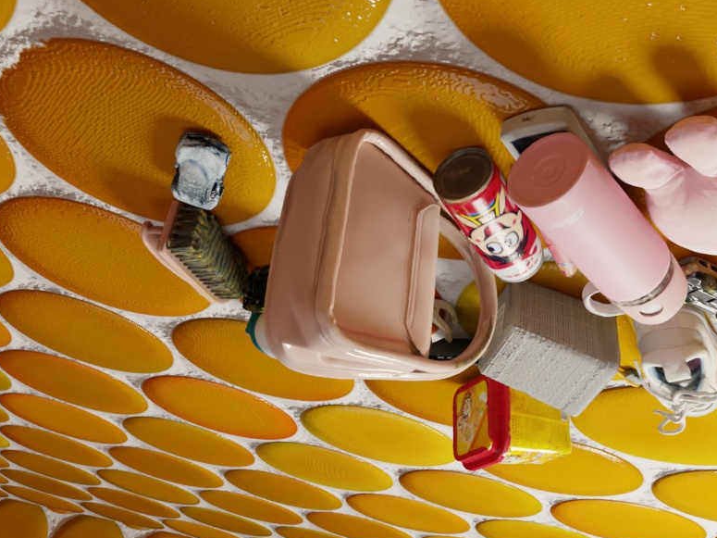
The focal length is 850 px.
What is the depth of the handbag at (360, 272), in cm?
73.0
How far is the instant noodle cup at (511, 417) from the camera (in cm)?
107.9
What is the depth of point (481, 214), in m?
0.699
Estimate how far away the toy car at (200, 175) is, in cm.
78.9
